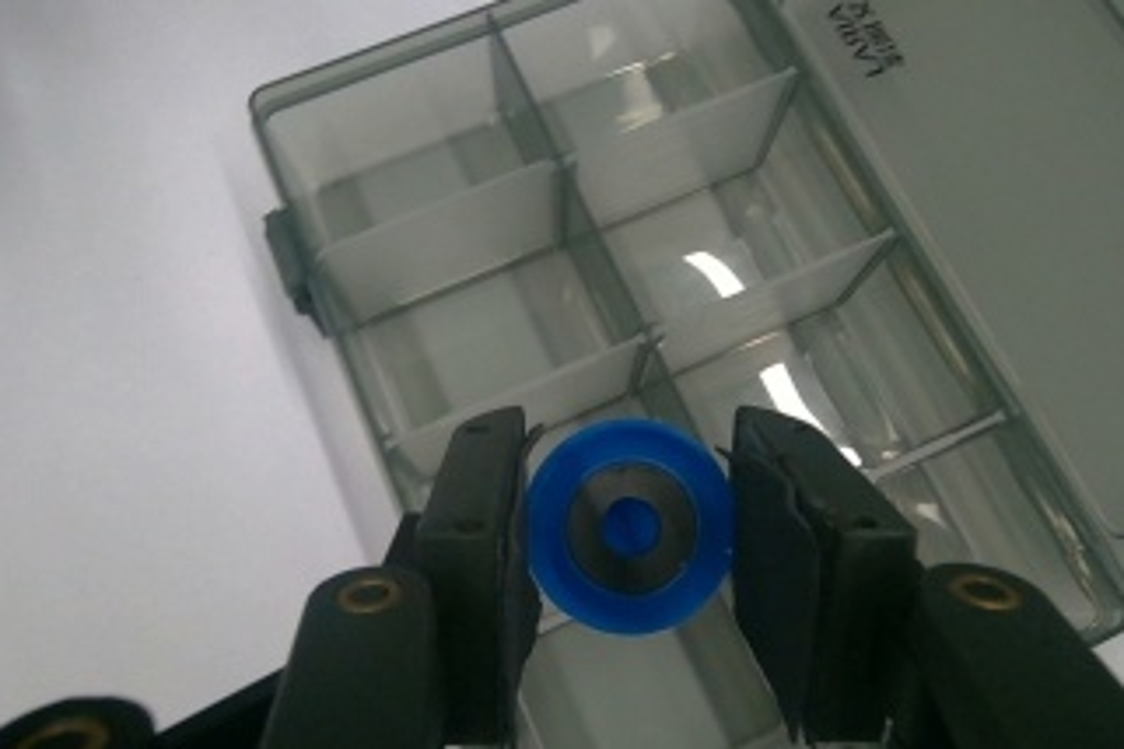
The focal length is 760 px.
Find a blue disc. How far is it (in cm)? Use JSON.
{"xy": [628, 491], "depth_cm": 9.2}
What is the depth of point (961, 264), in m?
0.216
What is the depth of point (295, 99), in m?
0.188
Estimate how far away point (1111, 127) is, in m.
0.227
